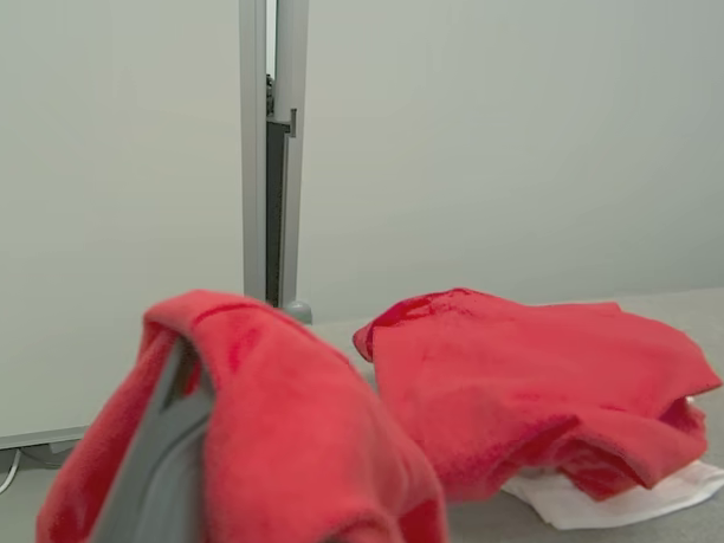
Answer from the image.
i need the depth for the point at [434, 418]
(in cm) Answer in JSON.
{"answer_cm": 28.7}
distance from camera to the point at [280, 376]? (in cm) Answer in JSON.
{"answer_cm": 7.3}
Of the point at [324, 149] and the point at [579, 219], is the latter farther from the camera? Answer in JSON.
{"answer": true}
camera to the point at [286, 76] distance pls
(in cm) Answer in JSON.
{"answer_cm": 68.4}
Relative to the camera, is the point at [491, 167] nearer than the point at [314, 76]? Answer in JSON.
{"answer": false}
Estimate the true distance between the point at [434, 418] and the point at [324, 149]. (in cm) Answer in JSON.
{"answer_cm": 50.7}
